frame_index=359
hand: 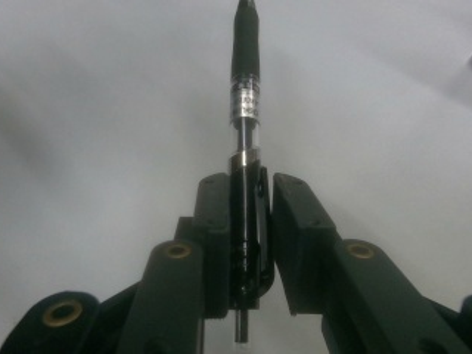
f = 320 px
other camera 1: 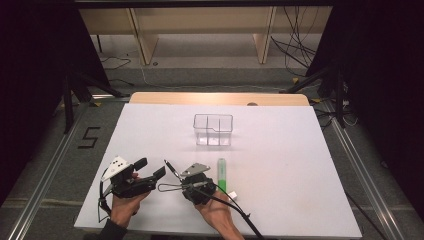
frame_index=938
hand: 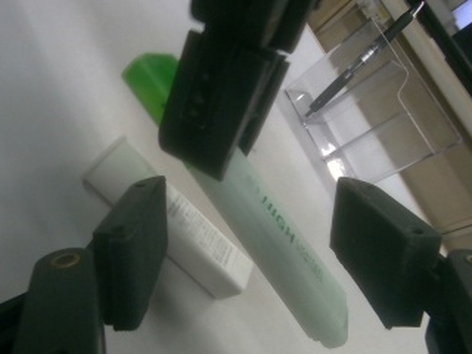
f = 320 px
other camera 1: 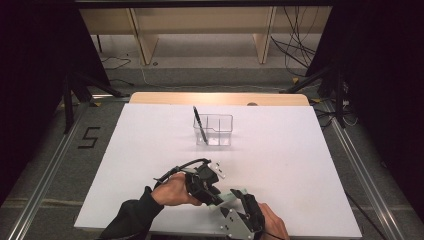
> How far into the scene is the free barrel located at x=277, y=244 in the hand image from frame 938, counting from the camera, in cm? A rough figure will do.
~11cm
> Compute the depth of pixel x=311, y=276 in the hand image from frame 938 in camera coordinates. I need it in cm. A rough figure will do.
~11cm
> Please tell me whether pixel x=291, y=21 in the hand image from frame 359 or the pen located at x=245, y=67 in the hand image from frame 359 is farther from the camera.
pixel x=291, y=21 in the hand image from frame 359
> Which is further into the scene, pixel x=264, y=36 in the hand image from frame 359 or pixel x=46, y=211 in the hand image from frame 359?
pixel x=264, y=36 in the hand image from frame 359
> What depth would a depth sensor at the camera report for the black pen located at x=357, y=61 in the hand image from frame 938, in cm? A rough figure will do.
~29cm
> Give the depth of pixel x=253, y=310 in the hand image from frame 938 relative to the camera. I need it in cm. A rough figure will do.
~17cm
